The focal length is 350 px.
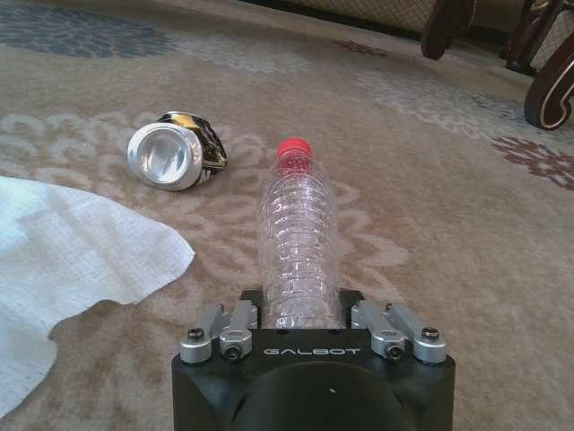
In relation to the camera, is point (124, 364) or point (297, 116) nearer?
point (124, 364)

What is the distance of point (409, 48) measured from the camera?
146.4cm

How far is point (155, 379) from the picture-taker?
0.18 metres

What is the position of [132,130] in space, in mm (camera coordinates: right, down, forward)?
(-174, -101, 404)

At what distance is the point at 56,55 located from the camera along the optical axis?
556 mm

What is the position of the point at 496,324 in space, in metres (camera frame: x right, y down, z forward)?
(0.166, 0.083, 0.269)

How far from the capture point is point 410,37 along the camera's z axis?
1737 millimetres

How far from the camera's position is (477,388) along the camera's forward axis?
22.0 centimetres

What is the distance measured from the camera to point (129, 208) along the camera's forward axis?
26.8 cm

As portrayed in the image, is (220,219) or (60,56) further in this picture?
(60,56)

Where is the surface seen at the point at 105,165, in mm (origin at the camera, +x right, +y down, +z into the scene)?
(-170, -50, 336)

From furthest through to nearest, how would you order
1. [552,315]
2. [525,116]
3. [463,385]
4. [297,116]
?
[525,116] → [297,116] → [552,315] → [463,385]

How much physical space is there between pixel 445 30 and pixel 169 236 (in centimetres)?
146.1

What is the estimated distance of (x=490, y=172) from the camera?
1.701ft

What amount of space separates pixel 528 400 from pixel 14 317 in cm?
30.3

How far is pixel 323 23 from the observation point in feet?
5.16

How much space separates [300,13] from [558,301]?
1.72 m

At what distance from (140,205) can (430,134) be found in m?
0.50

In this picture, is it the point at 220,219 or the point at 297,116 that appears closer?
the point at 220,219

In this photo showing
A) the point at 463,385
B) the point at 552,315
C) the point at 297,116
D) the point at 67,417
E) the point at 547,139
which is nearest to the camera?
the point at 67,417

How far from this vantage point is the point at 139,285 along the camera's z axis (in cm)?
21.9

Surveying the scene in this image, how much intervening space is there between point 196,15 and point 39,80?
77.5 centimetres

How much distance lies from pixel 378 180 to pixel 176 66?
0.43m
